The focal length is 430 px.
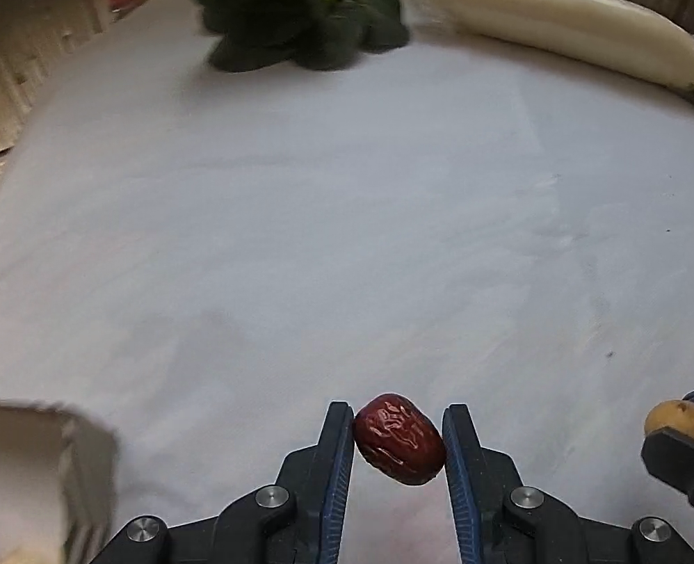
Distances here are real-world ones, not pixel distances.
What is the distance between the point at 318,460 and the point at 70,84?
423 mm

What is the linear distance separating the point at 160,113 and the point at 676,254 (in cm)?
35.1

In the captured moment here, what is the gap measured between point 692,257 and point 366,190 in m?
0.199

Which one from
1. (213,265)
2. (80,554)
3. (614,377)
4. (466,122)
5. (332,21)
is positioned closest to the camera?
(80,554)

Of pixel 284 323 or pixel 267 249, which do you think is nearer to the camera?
pixel 284 323

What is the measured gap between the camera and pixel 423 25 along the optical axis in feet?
1.024

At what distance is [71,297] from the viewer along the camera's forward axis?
19.8 centimetres

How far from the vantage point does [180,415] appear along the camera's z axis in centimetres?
16.5

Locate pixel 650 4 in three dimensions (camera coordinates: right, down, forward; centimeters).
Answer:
(40.0, -40.3, 38.9)

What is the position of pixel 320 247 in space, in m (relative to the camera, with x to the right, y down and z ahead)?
(-0.013, -0.017, 0.205)

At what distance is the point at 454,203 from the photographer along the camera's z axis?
0.708 feet

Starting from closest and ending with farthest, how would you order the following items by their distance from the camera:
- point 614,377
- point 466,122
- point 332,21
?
point 614,377, point 466,122, point 332,21

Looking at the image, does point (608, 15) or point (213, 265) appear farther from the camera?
point (608, 15)

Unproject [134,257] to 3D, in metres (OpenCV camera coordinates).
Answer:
(-0.113, -0.015, 0.208)

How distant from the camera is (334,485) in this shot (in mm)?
83

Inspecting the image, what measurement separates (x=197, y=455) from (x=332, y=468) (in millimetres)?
95

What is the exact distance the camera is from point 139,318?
0.189 m

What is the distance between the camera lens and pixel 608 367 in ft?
0.549

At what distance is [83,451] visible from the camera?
0.436ft

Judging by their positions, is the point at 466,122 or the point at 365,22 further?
the point at 365,22

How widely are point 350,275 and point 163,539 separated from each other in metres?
0.146

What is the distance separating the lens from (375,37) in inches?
11.47

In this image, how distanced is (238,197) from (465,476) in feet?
0.610
